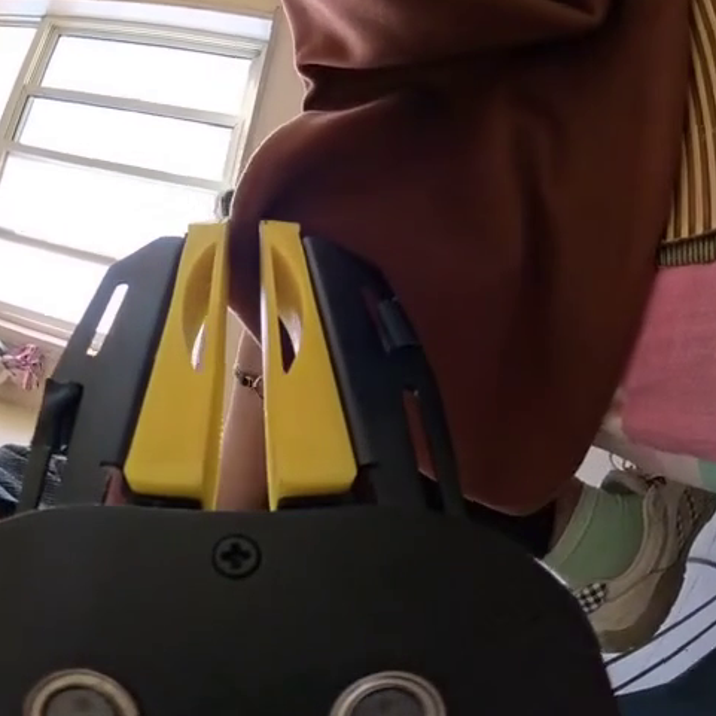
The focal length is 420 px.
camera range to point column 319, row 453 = 7.1cm
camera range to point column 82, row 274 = 168.9cm
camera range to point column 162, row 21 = 152.5cm
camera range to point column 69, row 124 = 154.3cm
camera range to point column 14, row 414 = 137.2cm
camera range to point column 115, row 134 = 162.9cm
